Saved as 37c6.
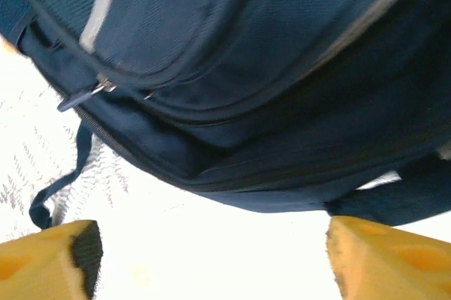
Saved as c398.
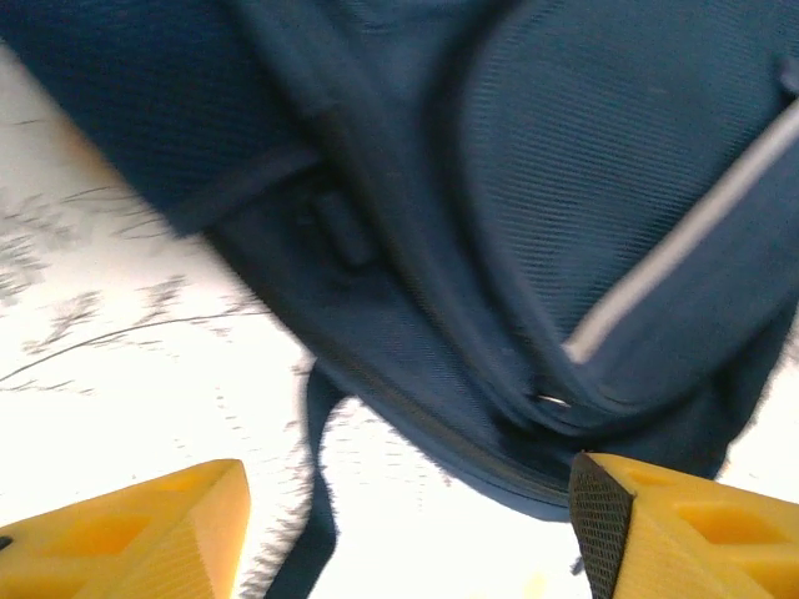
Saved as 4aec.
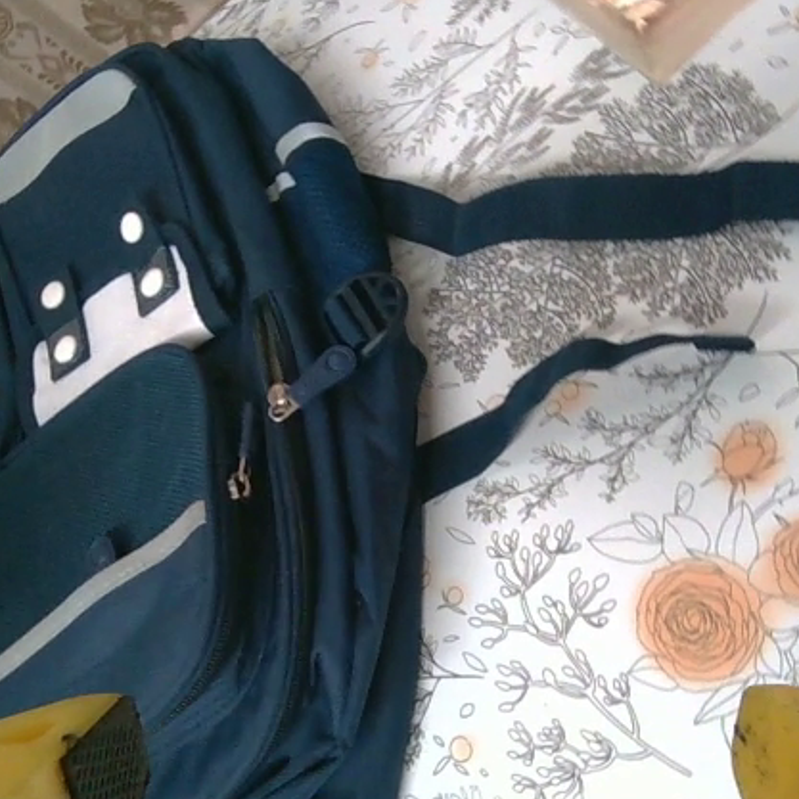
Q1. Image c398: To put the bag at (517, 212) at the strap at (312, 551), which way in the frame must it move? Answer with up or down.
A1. down

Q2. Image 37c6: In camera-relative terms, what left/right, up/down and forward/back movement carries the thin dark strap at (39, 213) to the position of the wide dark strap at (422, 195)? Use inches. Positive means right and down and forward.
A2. (9.0, -1.9, -5.1)

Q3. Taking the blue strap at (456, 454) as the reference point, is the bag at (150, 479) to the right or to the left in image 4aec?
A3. left

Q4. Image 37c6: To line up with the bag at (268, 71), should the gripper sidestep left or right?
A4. right

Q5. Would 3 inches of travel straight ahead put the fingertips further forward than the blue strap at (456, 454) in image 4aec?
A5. No.

